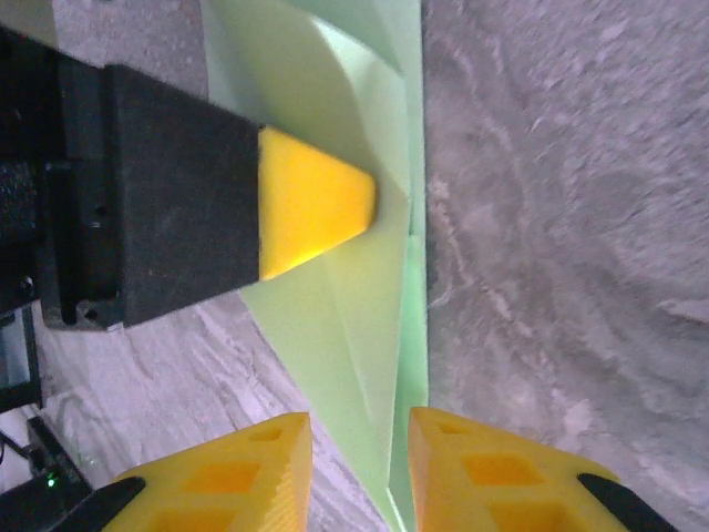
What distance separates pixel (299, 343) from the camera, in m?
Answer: approx. 0.162m
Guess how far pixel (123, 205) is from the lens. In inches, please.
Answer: approx. 3.7in
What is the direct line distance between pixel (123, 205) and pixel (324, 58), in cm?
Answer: approx. 7.4cm
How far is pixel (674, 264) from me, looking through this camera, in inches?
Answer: approx. 3.4in
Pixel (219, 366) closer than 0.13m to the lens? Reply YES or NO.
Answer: NO
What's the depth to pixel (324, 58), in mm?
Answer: approx. 130mm
